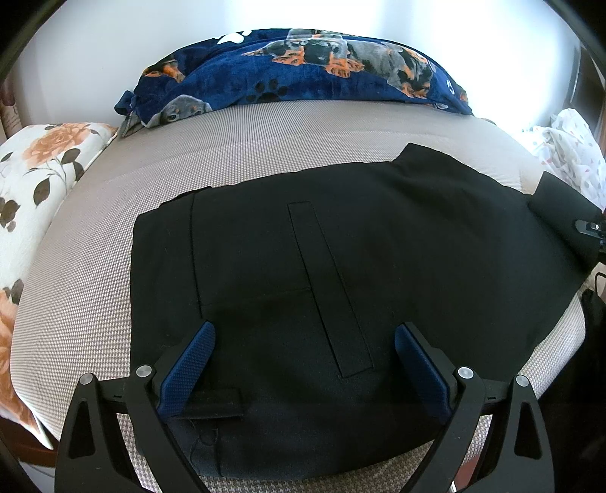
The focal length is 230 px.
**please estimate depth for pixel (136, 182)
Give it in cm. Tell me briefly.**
Somewhere near 21 centimeters.

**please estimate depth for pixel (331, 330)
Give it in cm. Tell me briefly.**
Somewhere near 10 centimeters.

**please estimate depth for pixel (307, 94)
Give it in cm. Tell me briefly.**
Somewhere near 34 centimeters.

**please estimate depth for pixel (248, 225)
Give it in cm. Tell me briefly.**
Somewhere near 14 centimeters.

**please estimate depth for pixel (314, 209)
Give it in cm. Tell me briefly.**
Somewhere near 15 centimeters.

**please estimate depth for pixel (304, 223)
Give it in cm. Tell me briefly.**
Somewhere near 14 centimeters.

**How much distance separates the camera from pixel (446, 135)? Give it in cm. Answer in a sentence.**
The camera is 31 centimeters from pixel (446, 135).

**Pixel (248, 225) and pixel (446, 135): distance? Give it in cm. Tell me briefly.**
Approximately 39 centimeters.

